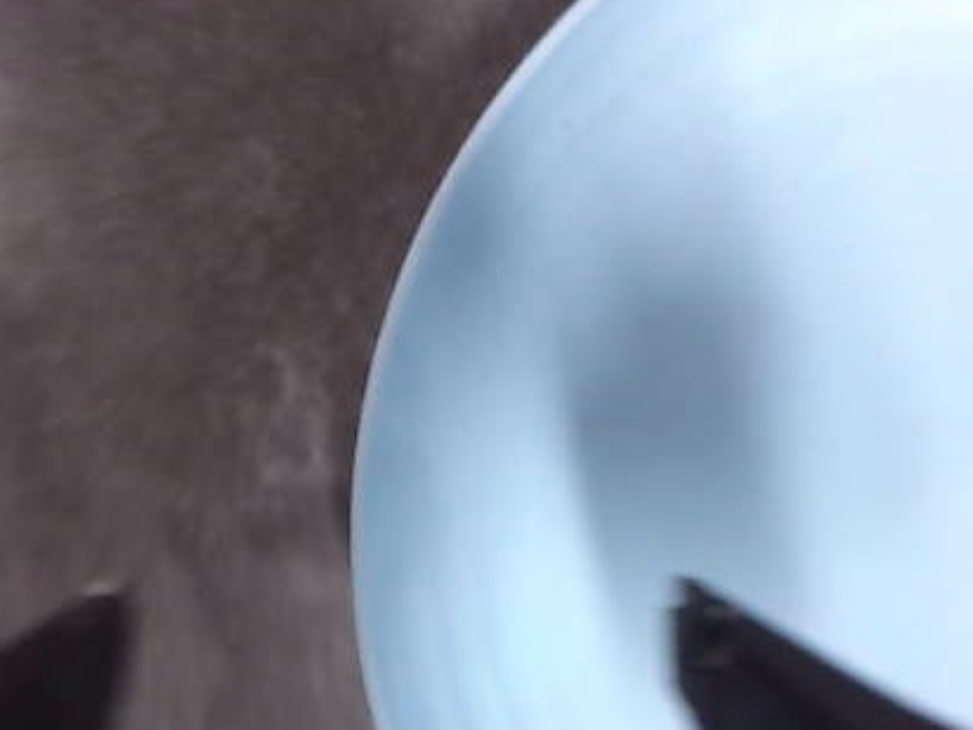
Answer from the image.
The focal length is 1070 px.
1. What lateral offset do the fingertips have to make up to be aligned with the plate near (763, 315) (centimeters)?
5.9cm right
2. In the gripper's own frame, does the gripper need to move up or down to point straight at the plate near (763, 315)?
up
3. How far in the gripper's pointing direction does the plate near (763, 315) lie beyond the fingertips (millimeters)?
about 54mm
